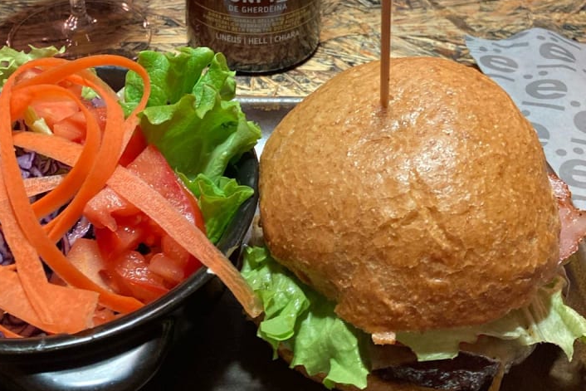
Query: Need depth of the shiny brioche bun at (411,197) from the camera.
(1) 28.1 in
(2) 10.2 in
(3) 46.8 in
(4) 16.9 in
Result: 4
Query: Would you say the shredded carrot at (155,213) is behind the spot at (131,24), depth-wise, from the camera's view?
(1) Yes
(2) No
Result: 2
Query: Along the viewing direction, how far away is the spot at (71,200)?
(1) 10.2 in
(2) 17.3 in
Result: 2
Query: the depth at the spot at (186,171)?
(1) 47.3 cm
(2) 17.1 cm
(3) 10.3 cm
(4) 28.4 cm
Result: 1
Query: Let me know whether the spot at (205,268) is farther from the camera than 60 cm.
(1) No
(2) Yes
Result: 1
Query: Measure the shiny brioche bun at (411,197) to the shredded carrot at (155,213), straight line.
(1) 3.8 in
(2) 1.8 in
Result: 1
